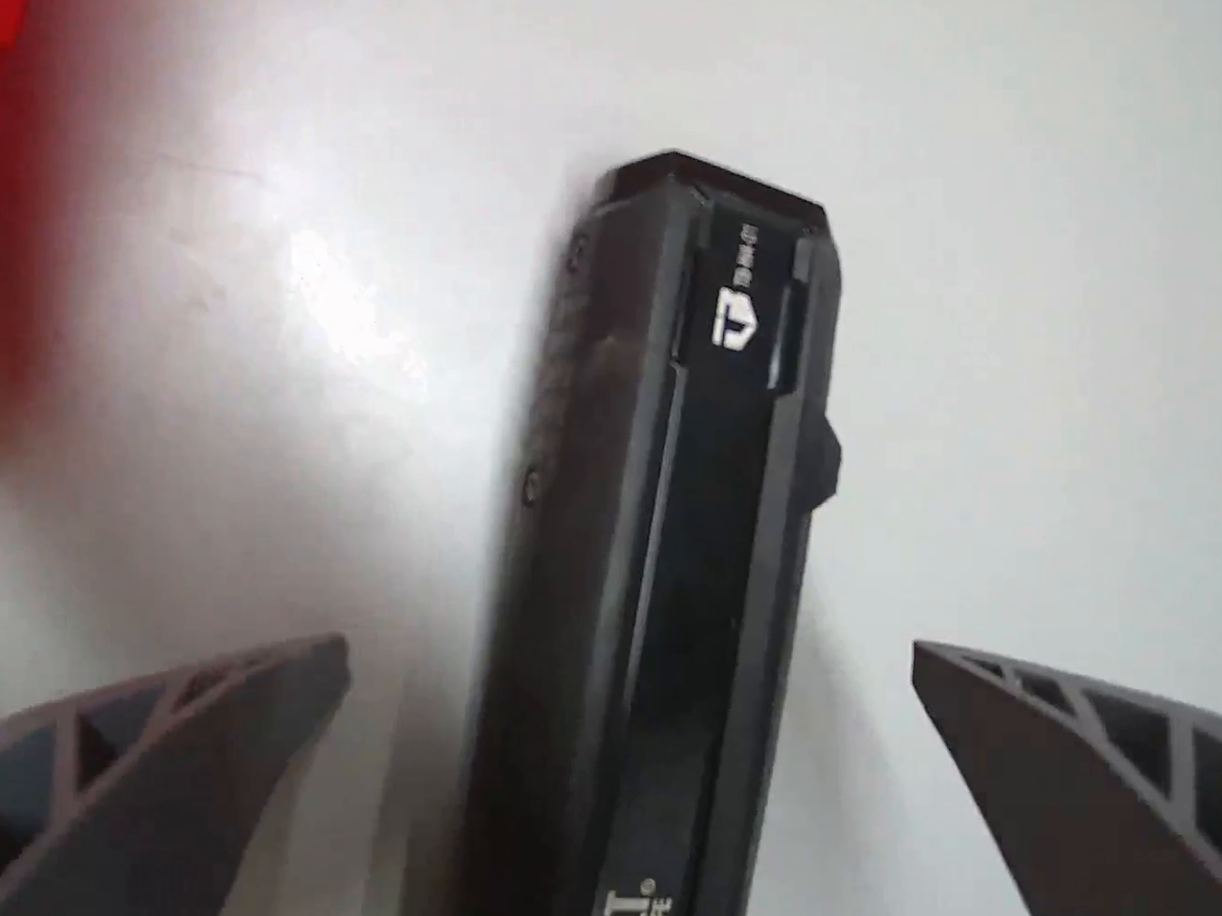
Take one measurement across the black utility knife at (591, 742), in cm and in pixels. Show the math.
Real size ~ 3.9 cm
Edge pixels: (475, 719), (770, 779)
Size in pixels = sqrt((770 - 475)**2 + (779 - 719)**2) = 301 px
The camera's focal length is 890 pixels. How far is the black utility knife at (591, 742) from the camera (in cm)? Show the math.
Depth = focal length * real size / size in pixels = 890 * 3.9 / 301 = 11.5 cm
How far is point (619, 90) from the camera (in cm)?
13.3
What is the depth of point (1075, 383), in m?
0.173
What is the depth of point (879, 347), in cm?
15.3
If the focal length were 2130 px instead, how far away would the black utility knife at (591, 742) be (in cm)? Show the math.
Depth = focal length * real size / size in pixels = 2130 * 3.9 / 301 = 27.6 cm
